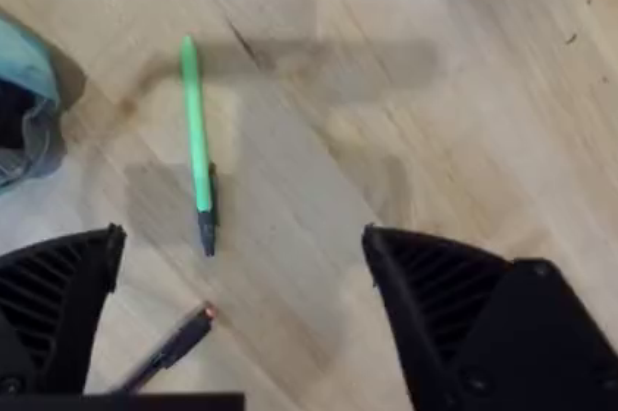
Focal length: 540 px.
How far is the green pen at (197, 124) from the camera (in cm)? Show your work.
Real size: about 14.7 cm
Endpoints: (188, 35), (211, 254)
Size in the image = sqrt((211 - 188)^2 + (254 - 35)^2) = 220 px
Depth = focal length * real size / size in the image = 540 * 14.7 / 220 = 36.1 cm
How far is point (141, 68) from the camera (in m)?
0.346
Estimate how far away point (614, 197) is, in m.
0.391
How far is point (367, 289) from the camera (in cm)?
39.6
